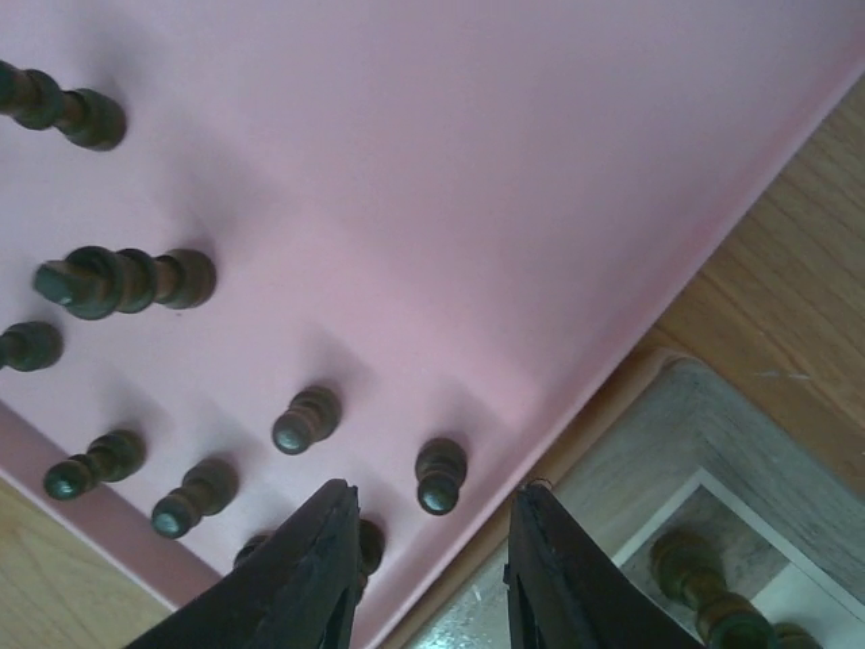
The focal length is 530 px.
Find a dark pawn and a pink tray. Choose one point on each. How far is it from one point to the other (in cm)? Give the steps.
Dark pawn: pixel (31, 345), depth ≈ 15.4 cm
Pink tray: pixel (452, 199), depth ≈ 15.2 cm
Gap across the image ≈ 13.0 cm
Depth gap = 15.4 - 15.2 = 0.2 cm
Total distance = sqrt(gap across the image^2 + depth gap^2) = sqrt(13.0^2 + 0.2^2) = 13.0 cm
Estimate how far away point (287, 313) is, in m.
0.158
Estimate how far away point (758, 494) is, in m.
0.131
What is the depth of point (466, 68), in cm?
14.8
